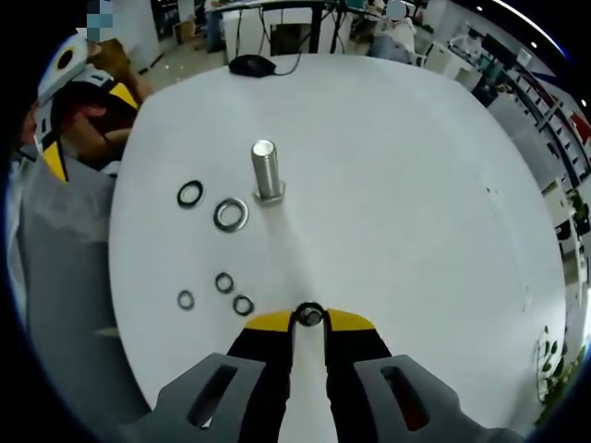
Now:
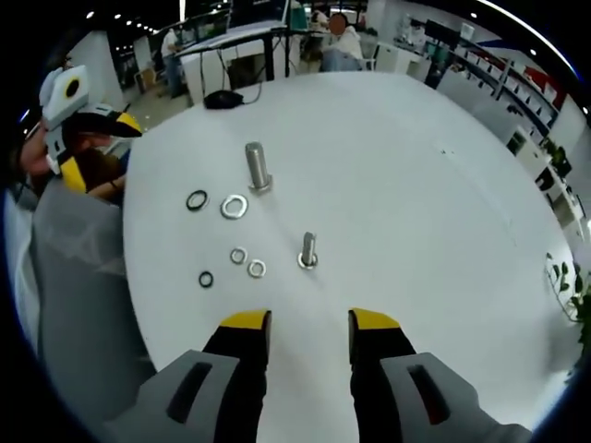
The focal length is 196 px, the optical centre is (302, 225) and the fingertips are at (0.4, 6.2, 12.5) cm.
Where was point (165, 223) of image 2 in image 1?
[152, 216]
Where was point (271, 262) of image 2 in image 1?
[263, 296]
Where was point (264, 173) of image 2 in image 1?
[274, 180]
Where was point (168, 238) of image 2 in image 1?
[152, 236]
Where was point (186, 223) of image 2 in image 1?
[174, 222]
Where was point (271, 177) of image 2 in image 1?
[283, 185]
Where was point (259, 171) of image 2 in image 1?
[267, 178]
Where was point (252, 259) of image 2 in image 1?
[240, 289]
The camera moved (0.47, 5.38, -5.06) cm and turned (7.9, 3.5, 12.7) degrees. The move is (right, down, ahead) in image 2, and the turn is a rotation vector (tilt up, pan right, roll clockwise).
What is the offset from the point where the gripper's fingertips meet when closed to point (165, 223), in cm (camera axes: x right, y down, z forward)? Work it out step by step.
Match in image 1: (152, 216)
Lens distortion: too large to triangulate
Estimated depth: about 21.9 cm
Right of the camera: about -18.5 cm
Down from the camera: about -0.2 cm
Offset = (right, down, depth) - fingertips = (-18.5, -0.2, 21.9) - (0.4, 6.2, 12.5) = (-18.9, -6.4, 9.4) cm
Between the fingers? no
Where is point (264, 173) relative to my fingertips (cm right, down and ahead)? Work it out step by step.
Match in image 1: (274, 180)
Lens distortion: small
Without the rotation = (274, 180) rotated by (-7.9, -3.5, -12.7) degrees = (256, 216)
Disparity in y = 216 - 173 = 43 px
Pixels from centre = 216 - 225 = -9 px
Depth = (focal length * move down - pixels from centre * move ahead) / disparity = (196 * 5.38 - (-9) * (-5.06)) / 43 = (1054.48 - 45.54) / 43 = 1008.94 / 43 = 23.5 cm
Right of the camera: about -4.7 cm
Down from the camera: about -6.5 cm
Offset = (right, down, depth) - fingertips = (-4.7, -6.5, 23.5) - (0.4, 6.2, 12.5) = (-5.1, -12.7, 11.0) cm
Between the fingers? no
